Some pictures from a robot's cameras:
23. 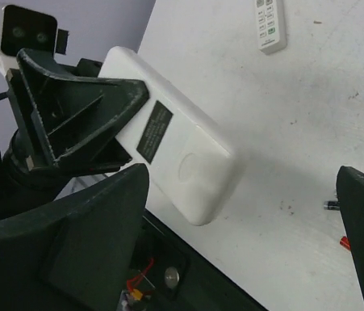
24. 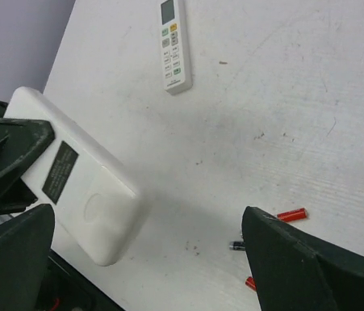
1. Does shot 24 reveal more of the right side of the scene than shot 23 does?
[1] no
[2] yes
[2]
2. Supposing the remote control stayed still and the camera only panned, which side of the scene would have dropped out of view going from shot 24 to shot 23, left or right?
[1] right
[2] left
[1]
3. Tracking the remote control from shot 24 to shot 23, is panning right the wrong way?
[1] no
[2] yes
[1]
